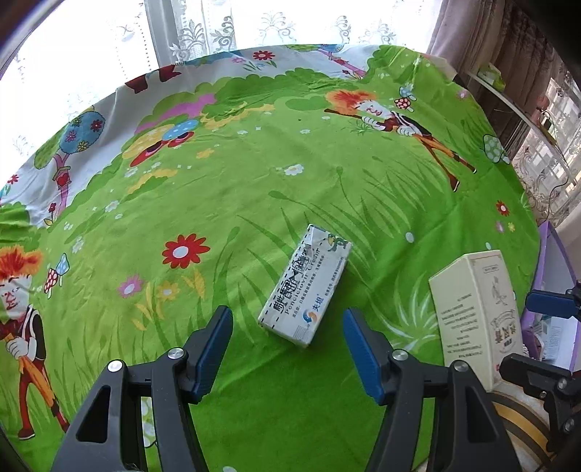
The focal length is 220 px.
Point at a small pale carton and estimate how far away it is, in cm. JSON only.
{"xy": [295, 307], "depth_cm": 12.5}
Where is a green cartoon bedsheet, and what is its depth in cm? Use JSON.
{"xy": [172, 202], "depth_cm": 19.3}
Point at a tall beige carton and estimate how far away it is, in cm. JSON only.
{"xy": [472, 325], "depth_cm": 10.3}
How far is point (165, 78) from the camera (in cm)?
27.3
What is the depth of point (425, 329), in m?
0.14
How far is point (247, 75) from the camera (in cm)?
30.7
